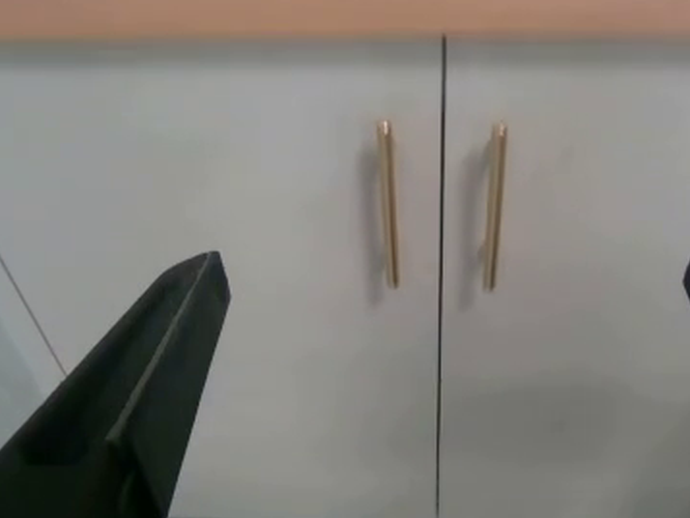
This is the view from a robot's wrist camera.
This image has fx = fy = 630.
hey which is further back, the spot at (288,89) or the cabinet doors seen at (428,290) The cabinet doors seen at (428,290) is farther.
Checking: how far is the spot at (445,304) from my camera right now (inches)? It's about 22.7in away.
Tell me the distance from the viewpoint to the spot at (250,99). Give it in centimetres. Roughly 47.3cm.
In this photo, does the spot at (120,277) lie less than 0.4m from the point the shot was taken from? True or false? false
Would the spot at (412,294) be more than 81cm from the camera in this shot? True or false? false
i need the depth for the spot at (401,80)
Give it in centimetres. Around 44.7cm.
